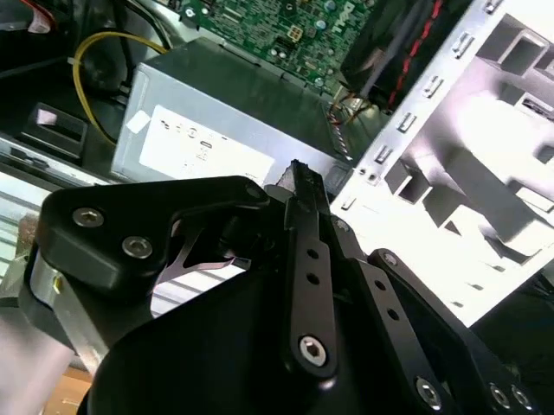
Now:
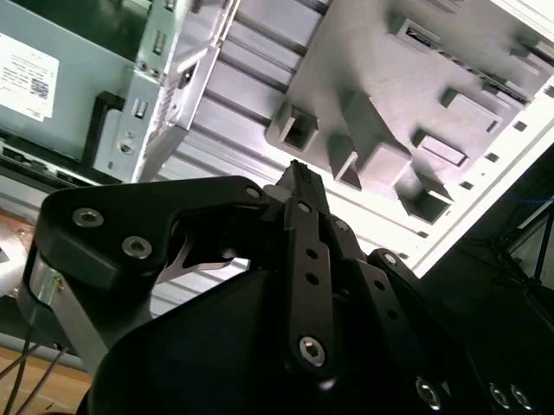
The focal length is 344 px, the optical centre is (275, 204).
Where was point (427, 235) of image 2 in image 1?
[503, 269]
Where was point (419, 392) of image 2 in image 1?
on the gripper
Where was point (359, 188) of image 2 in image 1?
[457, 234]
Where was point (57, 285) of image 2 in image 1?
on the gripper
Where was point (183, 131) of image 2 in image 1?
hidden
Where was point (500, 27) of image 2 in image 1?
out of view
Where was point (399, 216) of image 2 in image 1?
[481, 253]
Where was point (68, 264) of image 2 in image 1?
on the gripper
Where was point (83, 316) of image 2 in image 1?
on the gripper
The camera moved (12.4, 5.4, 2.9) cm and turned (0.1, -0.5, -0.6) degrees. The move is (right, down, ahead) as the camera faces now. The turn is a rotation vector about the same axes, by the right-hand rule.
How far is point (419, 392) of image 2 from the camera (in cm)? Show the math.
In image 1: it moves with the camera, so can't triangulate
Depth by eye ≈ 6.6 cm
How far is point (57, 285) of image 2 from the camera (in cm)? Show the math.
In image 1: it moves with the camera, so can't triangulate
Depth by eye ≈ 7.6 cm
